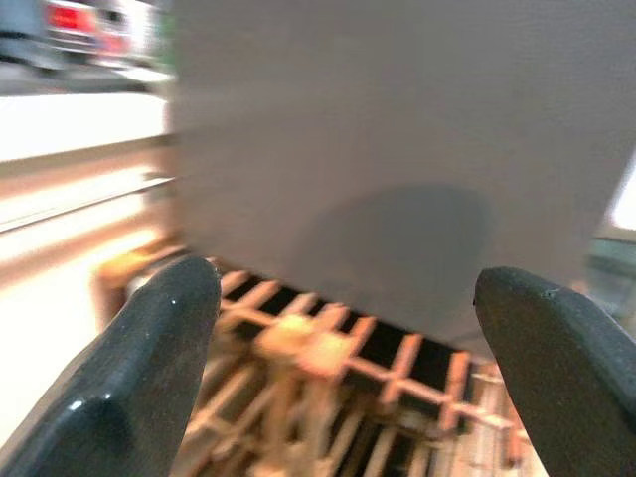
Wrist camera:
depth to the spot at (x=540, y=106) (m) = 0.264
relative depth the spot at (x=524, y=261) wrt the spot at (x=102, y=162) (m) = -0.124
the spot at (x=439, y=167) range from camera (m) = 0.306
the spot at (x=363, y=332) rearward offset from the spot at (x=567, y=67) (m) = 0.133
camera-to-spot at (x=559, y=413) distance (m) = 0.069
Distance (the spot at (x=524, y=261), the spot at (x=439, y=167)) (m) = 0.095
